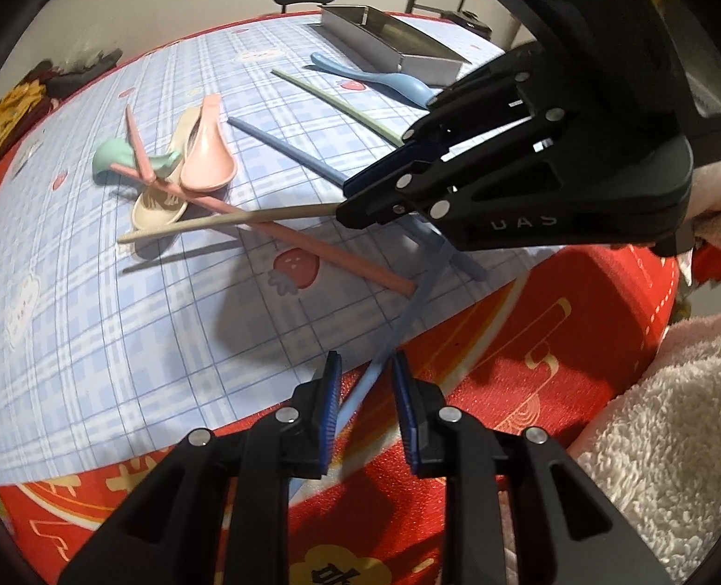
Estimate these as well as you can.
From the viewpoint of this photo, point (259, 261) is 5.7 inches away.
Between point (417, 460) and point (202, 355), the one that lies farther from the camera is point (202, 355).
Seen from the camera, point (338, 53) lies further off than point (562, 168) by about 8.3 inches.
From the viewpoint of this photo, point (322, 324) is 5.4 inches away.
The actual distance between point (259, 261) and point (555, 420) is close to 7.7 inches.
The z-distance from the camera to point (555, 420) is 5.2 inches.
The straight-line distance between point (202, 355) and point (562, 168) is 6.3 inches.
